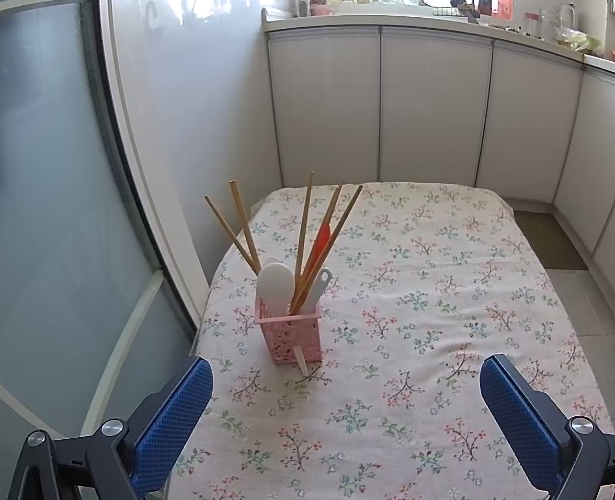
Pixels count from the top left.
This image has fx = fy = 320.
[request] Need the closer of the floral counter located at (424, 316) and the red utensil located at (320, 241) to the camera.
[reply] the red utensil
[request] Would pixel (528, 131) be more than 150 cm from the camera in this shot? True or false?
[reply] false
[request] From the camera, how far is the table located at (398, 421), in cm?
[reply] 34.3 cm
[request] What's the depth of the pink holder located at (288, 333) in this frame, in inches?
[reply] 15.1 in
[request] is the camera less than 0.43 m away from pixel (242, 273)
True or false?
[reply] false
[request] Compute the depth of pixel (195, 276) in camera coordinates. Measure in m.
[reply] 0.490 m
